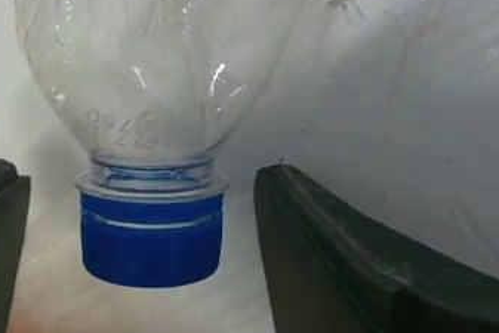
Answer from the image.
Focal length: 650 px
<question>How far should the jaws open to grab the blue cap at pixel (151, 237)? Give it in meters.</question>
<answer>0.019 m</answer>
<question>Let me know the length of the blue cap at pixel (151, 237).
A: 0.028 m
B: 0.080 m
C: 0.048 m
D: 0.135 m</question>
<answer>A</answer>
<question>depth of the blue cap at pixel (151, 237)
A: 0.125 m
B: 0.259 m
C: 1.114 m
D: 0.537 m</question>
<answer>A</answer>
